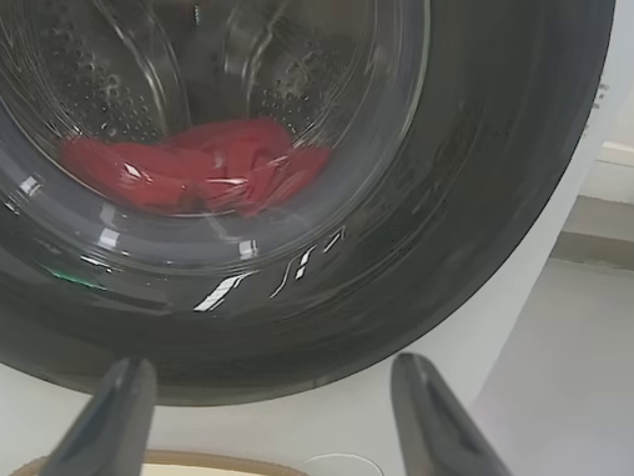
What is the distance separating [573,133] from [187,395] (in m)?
0.351

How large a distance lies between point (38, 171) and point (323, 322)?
24.9 cm

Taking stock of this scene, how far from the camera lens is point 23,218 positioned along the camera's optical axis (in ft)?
1.508

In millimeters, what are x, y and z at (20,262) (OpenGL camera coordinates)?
(-223, -18, -446)

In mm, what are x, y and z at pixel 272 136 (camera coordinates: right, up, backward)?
(-37, 81, -511)

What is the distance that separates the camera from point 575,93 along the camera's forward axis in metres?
0.393

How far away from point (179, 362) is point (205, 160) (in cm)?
17.1

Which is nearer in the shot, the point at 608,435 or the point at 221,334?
the point at 221,334

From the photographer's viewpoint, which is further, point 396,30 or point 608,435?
point 608,435

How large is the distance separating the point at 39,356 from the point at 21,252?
0.292 ft

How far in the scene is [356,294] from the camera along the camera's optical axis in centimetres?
45.2

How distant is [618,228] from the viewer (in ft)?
5.265

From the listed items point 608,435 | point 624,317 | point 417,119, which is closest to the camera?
point 417,119

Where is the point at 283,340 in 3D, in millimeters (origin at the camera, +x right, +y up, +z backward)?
(-26, -80, -470)

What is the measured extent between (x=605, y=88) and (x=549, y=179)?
0.087m

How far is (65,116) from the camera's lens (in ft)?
1.662

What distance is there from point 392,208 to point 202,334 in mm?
172

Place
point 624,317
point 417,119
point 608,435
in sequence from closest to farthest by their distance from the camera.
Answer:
point 417,119 < point 608,435 < point 624,317

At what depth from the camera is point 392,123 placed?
44.5 cm

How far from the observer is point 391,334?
46.9 cm

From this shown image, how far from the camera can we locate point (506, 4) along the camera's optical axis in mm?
374

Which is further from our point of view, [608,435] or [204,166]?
[608,435]

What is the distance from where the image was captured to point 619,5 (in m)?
0.426
